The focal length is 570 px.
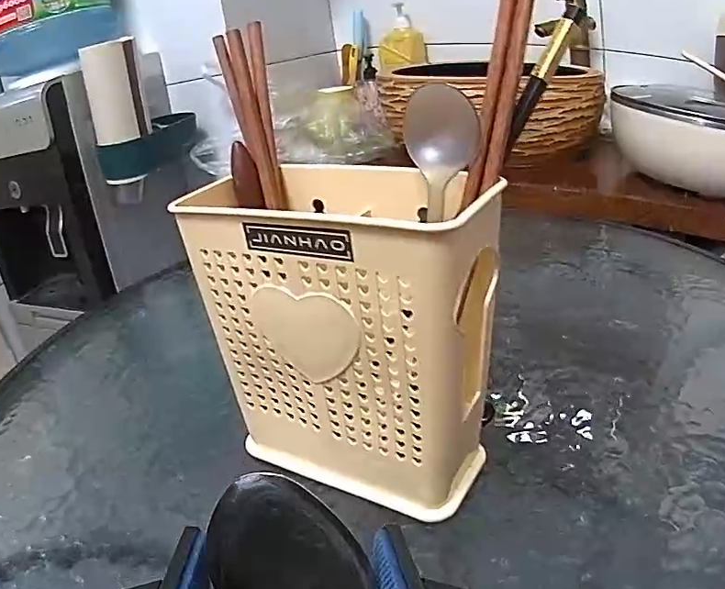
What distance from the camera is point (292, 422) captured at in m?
0.29

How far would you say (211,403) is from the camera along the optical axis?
1.219 feet

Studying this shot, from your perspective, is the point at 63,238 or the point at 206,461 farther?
the point at 63,238

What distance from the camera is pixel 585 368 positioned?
1.218 ft

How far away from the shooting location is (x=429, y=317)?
0.21 m

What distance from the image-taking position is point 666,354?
1.243ft

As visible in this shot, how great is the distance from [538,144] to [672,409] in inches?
22.03

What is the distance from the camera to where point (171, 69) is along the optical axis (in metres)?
0.94

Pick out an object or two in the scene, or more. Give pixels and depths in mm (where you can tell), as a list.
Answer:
- metal spoon [291,576]: 109 mm
- holder [341,347]: 236 mm
- round textured glass table [708,466]
- grey spoon [440,131]: 227 mm

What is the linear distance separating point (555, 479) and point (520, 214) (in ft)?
1.43

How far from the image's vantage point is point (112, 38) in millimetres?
884

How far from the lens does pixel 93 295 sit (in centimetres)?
90.6

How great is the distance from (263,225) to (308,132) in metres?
0.76

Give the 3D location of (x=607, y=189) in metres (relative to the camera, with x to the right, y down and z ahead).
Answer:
(0.341, -0.156, 0.726)

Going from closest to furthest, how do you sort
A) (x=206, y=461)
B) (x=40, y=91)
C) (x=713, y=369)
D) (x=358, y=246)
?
1. (x=358, y=246)
2. (x=206, y=461)
3. (x=713, y=369)
4. (x=40, y=91)

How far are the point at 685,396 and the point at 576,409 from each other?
8.5cm

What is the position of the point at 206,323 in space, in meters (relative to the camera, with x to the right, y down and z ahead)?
(-0.136, 0.024, 0.479)

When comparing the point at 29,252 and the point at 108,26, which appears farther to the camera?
the point at 29,252
